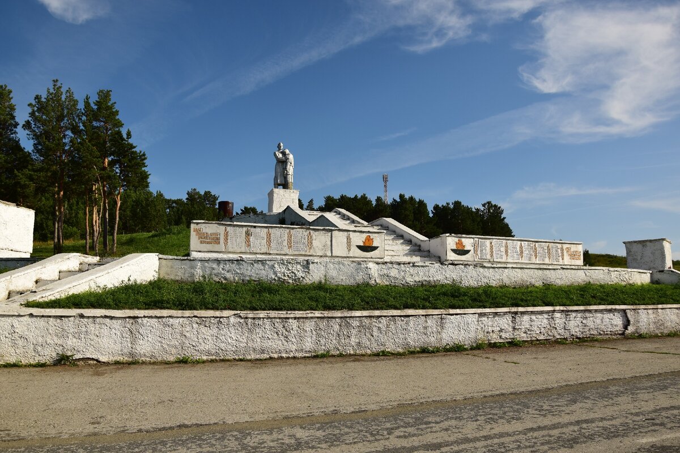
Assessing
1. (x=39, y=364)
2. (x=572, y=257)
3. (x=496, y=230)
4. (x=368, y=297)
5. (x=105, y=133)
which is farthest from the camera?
(x=496, y=230)

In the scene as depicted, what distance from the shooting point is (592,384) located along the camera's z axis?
620 cm

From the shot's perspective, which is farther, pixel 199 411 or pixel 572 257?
pixel 572 257

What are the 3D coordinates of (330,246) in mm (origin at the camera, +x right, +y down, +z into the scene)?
(-252, 543, 12789)

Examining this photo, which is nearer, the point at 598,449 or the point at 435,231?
the point at 598,449

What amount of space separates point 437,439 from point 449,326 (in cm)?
464

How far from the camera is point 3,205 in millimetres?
13711

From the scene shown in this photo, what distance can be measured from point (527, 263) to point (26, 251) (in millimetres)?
15436

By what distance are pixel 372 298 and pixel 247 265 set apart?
9.41 feet

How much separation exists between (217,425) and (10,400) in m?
2.44

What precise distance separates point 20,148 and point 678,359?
33079mm

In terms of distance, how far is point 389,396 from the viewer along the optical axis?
18.2 feet

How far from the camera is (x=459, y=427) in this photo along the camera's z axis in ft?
14.4

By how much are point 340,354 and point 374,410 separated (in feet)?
9.47

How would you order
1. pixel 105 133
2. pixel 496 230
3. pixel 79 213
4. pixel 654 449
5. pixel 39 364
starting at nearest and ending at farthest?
pixel 654 449, pixel 39 364, pixel 105 133, pixel 496 230, pixel 79 213

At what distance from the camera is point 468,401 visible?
212 inches

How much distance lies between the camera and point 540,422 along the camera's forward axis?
4.58m

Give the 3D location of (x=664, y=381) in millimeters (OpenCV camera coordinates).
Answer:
(4361, 2091, 6367)

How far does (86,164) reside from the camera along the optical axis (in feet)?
75.6

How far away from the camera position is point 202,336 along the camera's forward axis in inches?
287

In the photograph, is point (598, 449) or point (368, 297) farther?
point (368, 297)

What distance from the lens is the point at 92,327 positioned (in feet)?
22.5

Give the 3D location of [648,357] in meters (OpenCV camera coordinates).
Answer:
(5.29, 2.25, 8.12)
